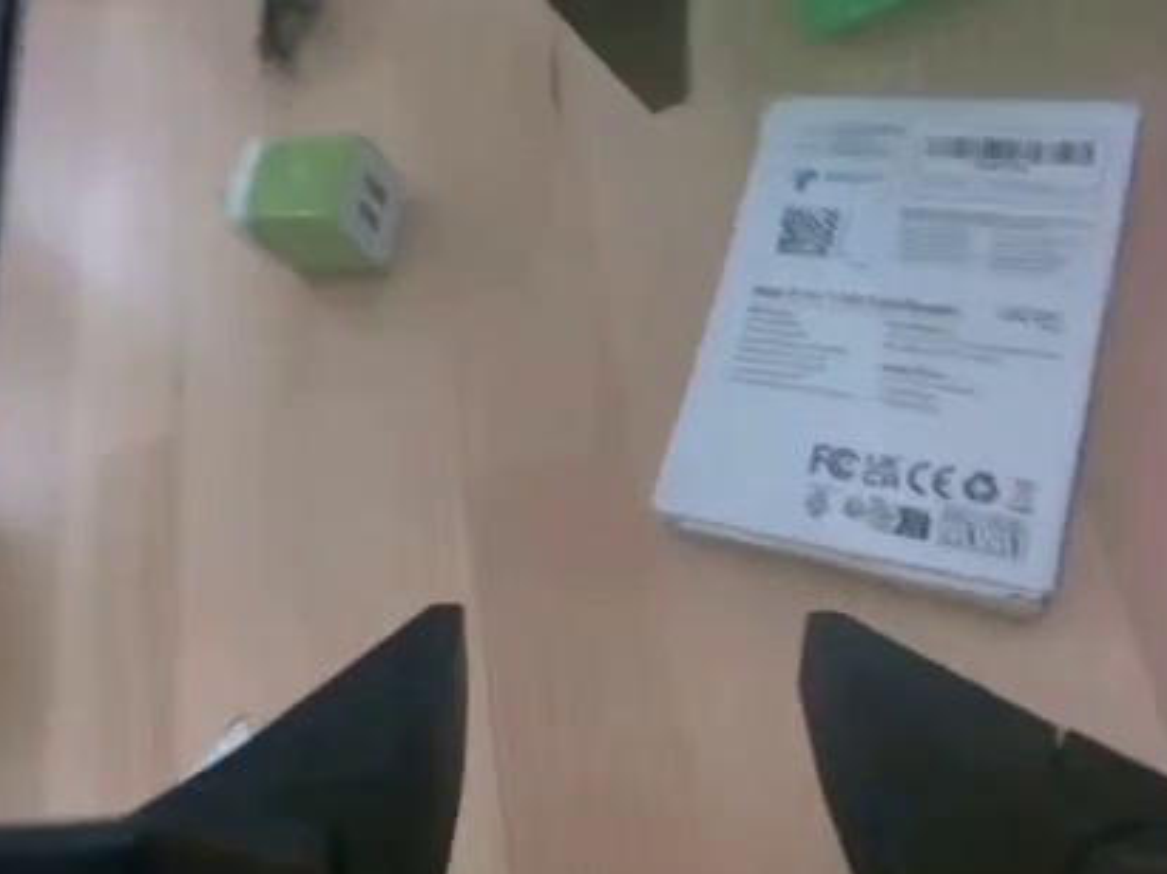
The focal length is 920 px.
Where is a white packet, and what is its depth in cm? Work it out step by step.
Position in the image: (904, 339)
Opposite edges: (720, 291), (1097, 360)
Span in pixels = √((1097 - 720)² + (360 - 291)²) = 383 px
Real span ≈ 8.1 cm
Depth = focal length × real span / span in pixels = 920 × 8.1 / 383 = 19.5 cm
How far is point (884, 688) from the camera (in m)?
0.084
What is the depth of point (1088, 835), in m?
0.060
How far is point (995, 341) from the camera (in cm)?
19.2
